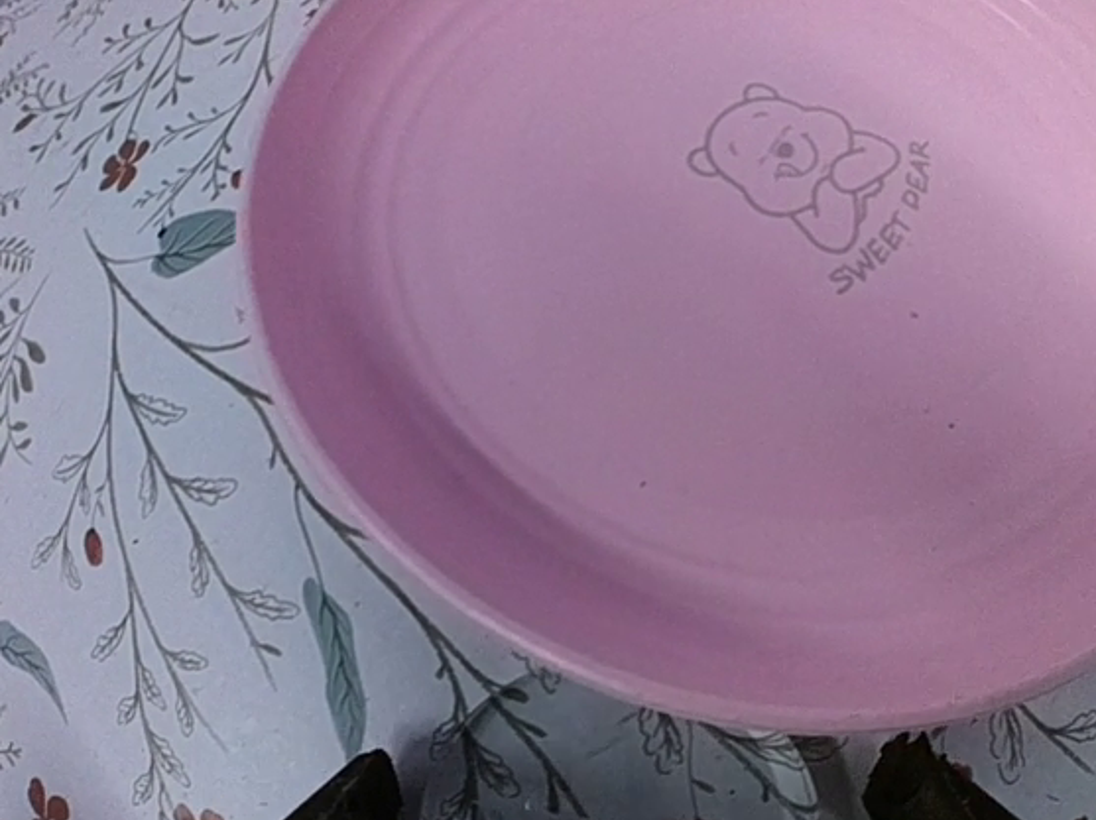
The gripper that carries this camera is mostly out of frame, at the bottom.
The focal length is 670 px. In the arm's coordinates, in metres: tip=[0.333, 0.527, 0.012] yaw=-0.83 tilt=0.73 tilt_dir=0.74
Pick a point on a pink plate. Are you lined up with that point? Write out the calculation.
Pink plate: at (776, 339)
Going straight down, the gripper lands at: (642, 788)
Error right in the picture ≈ 0.024 m
Error up in the picture ≈ 0.073 m
Picture right, in the arm's axes = (cos(yaw), sin(yaw)) = (cos(-0.83), sin(-0.83)) = (0.675, -0.738)
Picture up, in the arm's axes = (-sin(yaw), cos(yaw)) = (0.738, 0.675)
Move = error right · picture right + error up · picture up = 0.024 · (0.675, -0.738) + 0.073 · (0.738, 0.675) = (0.070, 0.032) m
Goal = tip + move = (0.333, 0.527) + (0.070, 0.032) = (0.403, 0.559) m
Length of the move = √(0.070² + 0.032²) = 0.077 m
Lined up (within 0.02 m)? 0.077 ≥ 0.02, so no
